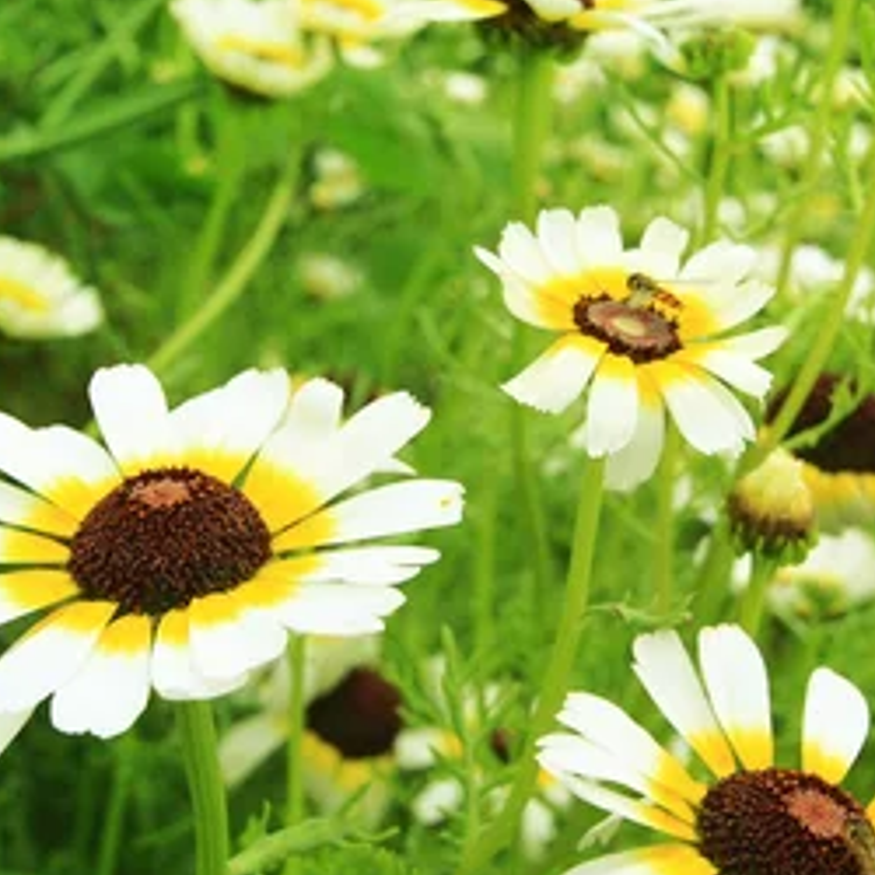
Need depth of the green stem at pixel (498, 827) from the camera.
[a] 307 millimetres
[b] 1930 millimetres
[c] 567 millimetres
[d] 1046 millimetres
a
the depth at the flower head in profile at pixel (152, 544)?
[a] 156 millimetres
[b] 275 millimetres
b
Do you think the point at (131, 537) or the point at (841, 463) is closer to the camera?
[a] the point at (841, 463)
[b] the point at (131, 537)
b
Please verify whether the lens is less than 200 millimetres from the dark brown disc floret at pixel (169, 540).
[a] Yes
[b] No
b
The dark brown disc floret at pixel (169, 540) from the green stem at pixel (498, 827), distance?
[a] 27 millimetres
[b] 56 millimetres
b
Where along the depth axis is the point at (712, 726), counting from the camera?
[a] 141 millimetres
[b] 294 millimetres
b
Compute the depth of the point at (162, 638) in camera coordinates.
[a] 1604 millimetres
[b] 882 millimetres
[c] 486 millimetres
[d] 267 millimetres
d
